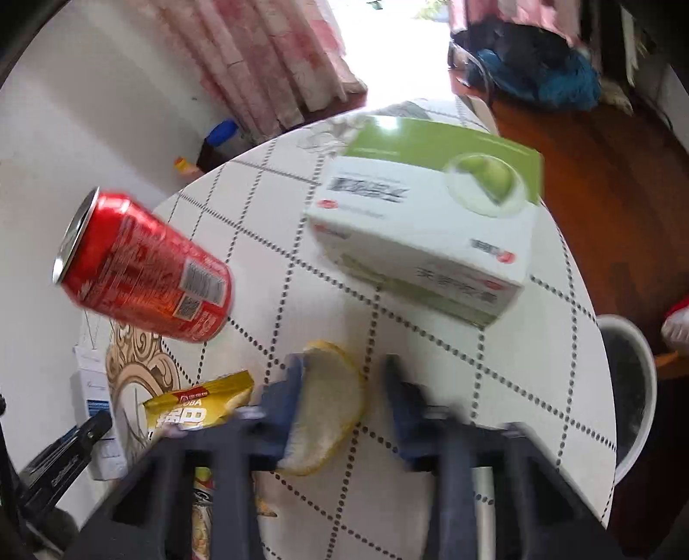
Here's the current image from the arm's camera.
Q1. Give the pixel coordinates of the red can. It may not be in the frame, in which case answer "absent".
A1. (141, 270)

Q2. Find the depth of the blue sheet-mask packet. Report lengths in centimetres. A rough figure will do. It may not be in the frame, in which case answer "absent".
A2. absent

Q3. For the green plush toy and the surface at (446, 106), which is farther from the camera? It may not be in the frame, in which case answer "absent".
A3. absent

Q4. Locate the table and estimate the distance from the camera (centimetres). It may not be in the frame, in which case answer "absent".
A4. (518, 389), 10cm

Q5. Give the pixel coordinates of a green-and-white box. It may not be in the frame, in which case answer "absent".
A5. (431, 220)

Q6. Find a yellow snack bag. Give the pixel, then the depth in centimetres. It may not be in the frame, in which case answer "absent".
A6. (200, 411), 11cm

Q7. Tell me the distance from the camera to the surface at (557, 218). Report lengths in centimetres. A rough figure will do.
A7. 53

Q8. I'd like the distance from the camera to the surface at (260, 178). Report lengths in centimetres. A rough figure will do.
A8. 21

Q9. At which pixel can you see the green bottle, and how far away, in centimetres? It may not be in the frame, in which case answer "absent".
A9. absent

